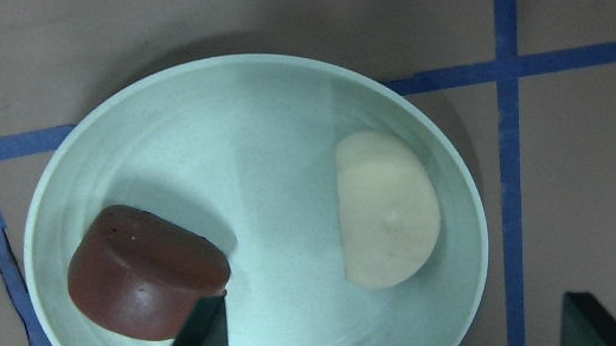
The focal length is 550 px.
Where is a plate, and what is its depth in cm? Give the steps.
Location: (217, 145)
Opposite edges: (27, 223), (485, 223)
Size in the image = 485 − 27 = 458 px
True size ≈ 19.1 cm
Depth = focal length × true size ÷ size in the image = 550 × 19.1 ÷ 458 = 22.9 cm
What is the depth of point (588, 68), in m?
0.249
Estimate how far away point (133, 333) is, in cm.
22.4
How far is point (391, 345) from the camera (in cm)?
28.0
